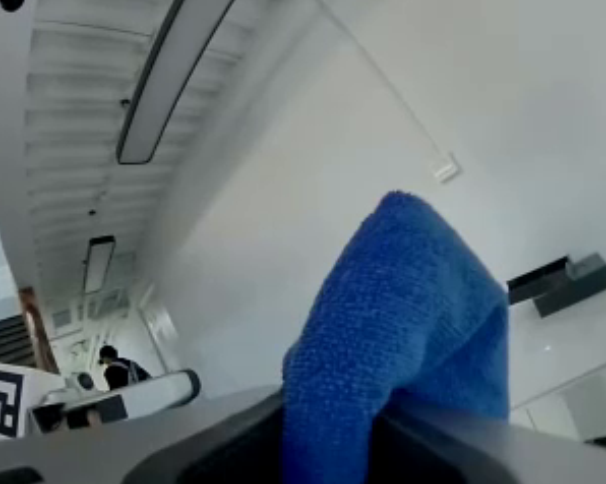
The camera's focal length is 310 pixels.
[request] Tell me how much more distant pixel (157, 261) is than the blue cloth seen at (385, 395). I need it in meters. Round it. Return JSON.
[reply] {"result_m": 3.0}
[request] Of the two, pixel (116, 415) and pixel (106, 182), which one is farther back? Return JSON.
[reply] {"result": "pixel (106, 182)"}
[request] Estimate the distance between the camera and pixel (273, 100). I need it in meters. Round it. Return JSON.
[reply] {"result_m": 1.6}
[request] How far is pixel (472, 161) from me, looking through this camera in meters? Round it. Return JSON.
[reply] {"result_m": 1.0}
[request] how far away is pixel (55, 114) from the camera in this shot
I need it in meters. Round it. Return JSON.
[reply] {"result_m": 1.4}
[request] What's the distance to pixel (141, 7) from the camera position in meters? Round it. Return JSON.
[reply] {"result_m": 1.1}
[request] what's the real distance pixel (106, 182) to the blue cloth seen at (385, 395)
I need it in meters. Round it. Return JSON.
[reply] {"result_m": 2.6}
[request] need distance pixel (472, 161) to pixel (157, 261)
I need it in meters. Round it. Return JSON.
[reply] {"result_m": 3.0}
